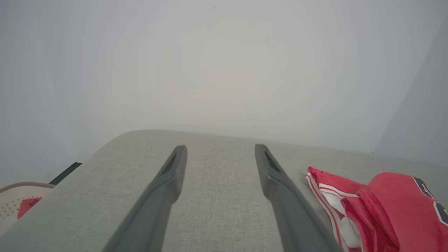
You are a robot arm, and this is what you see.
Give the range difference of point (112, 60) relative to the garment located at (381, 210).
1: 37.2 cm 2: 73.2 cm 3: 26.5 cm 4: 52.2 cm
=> 1
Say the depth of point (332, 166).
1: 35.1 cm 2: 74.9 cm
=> 1
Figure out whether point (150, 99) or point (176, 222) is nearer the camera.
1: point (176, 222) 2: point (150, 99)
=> 1
